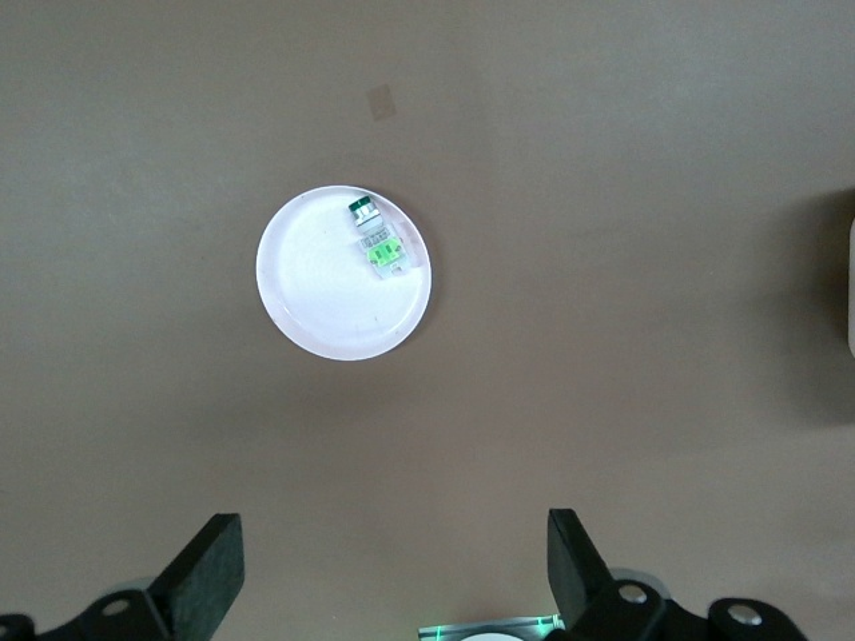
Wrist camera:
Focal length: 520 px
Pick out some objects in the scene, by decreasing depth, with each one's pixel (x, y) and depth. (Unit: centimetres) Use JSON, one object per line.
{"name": "white round plate", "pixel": [318, 287], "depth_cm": 55.8}
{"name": "white plastic object", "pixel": [384, 249], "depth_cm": 51.9}

